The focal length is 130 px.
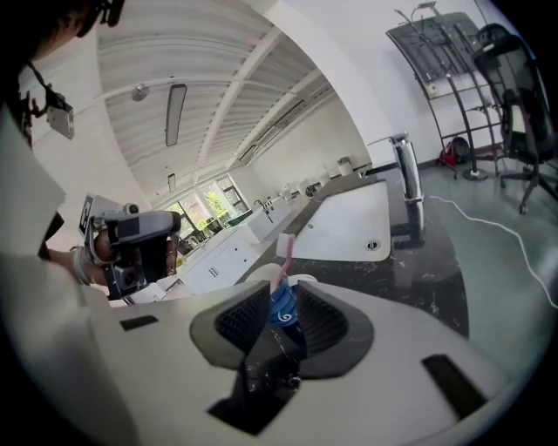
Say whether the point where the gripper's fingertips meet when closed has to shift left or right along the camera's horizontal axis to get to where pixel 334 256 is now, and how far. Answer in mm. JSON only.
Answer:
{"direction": "right", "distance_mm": 130}

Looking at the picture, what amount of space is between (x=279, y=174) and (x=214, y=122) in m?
4.002

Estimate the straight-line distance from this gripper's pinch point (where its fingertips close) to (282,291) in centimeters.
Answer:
6.5

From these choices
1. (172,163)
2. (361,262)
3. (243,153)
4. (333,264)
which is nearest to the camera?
(361,262)

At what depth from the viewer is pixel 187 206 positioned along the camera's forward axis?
467.6 centimetres

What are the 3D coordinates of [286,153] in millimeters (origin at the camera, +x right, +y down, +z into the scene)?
(229, -2735, 5193)

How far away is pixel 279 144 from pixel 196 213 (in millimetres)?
4503

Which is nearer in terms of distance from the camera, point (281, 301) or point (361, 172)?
point (281, 301)

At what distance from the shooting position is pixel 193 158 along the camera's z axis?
10.690 ft

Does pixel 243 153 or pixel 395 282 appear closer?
pixel 395 282

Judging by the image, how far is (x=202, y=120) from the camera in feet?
6.745

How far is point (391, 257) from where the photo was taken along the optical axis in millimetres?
187

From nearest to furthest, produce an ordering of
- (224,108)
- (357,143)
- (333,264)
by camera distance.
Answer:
(333,264) < (224,108) < (357,143)

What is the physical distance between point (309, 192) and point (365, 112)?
3.003 metres

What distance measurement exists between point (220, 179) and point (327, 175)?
15.145 ft

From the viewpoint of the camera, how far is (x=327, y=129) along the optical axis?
12.590 ft

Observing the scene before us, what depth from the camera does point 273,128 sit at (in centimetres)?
389.0

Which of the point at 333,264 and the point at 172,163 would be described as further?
the point at 172,163

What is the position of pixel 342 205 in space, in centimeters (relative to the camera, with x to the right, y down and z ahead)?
(24.8, -5.5, 50.3)

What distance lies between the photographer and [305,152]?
4.734m

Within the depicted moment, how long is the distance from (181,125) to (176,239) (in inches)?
115.09

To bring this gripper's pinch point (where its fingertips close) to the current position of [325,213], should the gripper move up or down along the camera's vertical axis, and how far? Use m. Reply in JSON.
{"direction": "up", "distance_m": 0.073}

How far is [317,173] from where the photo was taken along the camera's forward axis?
4576 millimetres

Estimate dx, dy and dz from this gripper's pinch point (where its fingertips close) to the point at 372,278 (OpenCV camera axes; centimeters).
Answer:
(15.8, 4.5, 7.3)

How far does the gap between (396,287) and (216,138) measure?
13.614 feet

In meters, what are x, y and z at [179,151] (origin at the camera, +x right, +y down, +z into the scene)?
(-2.395, -1.594, 2.437)

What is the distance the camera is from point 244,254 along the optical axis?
72.21 inches
